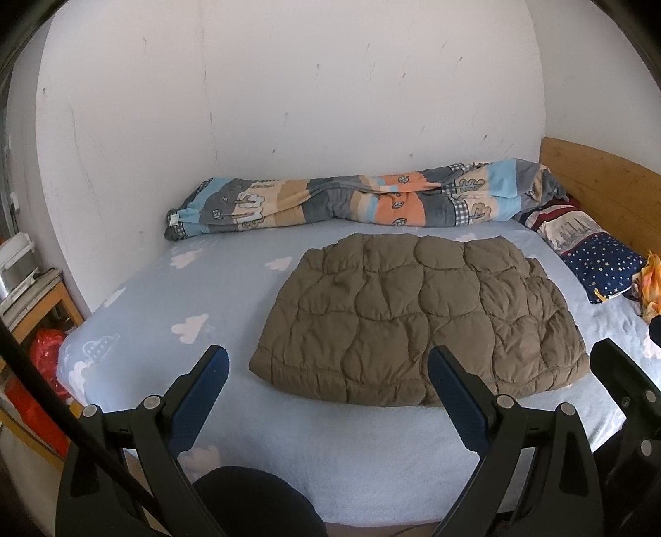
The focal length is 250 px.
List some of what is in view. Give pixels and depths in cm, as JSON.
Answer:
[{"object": "bed", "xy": [165, 314], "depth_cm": 53.1}, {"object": "quilted olive-brown puffer jacket", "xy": [417, 322], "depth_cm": 31.6}]

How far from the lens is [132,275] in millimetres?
727

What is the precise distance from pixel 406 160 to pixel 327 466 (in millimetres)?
1323

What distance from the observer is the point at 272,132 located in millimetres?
1198

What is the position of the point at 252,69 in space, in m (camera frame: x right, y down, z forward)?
(-0.412, -1.118, 0.991)

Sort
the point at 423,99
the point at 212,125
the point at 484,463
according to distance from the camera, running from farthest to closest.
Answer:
the point at 212,125 → the point at 423,99 → the point at 484,463

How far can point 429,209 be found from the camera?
811 mm

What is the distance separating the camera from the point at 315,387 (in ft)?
0.962

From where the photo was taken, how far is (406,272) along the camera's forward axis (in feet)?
1.260

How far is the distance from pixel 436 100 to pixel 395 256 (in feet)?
3.667

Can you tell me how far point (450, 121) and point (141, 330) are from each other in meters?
1.524

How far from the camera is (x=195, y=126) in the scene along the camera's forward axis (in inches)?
41.32

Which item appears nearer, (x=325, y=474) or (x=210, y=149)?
(x=325, y=474)

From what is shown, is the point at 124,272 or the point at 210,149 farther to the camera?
the point at 210,149

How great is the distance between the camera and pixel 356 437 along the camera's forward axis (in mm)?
281

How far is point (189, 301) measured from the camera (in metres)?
0.574

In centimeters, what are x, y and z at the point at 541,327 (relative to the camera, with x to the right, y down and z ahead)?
(33.4, 8.1, 29.0)

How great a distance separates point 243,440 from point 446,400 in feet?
1.021
